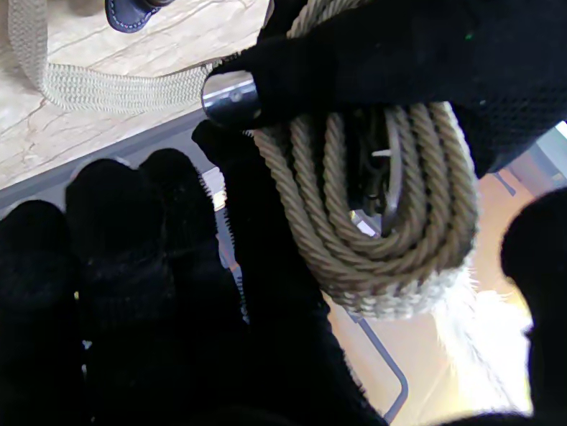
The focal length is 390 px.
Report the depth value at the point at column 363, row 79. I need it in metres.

Close to 0.090 m.

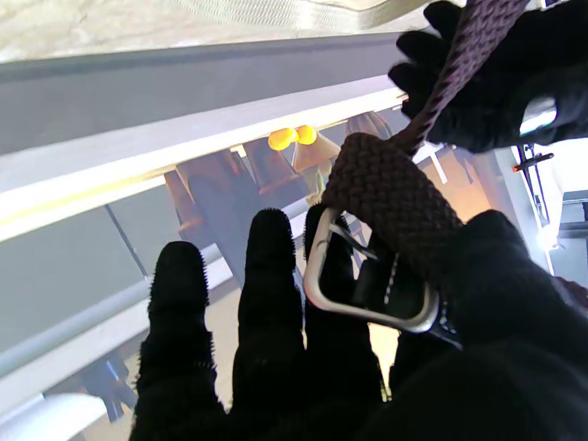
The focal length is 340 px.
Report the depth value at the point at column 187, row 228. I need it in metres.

Close to 0.401 m.

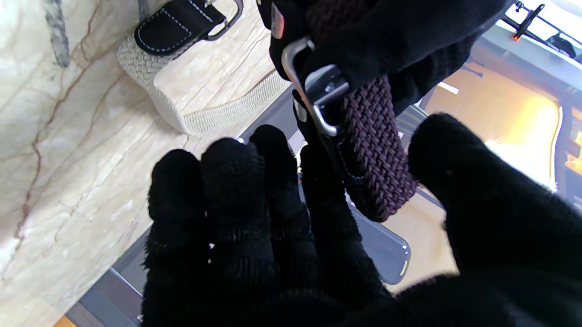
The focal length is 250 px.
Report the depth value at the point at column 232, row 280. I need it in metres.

Close to 0.081 m.

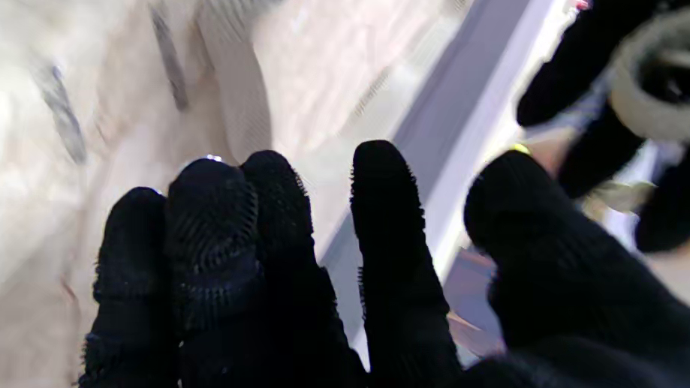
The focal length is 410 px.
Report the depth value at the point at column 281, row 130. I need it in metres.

Close to 0.301 m.

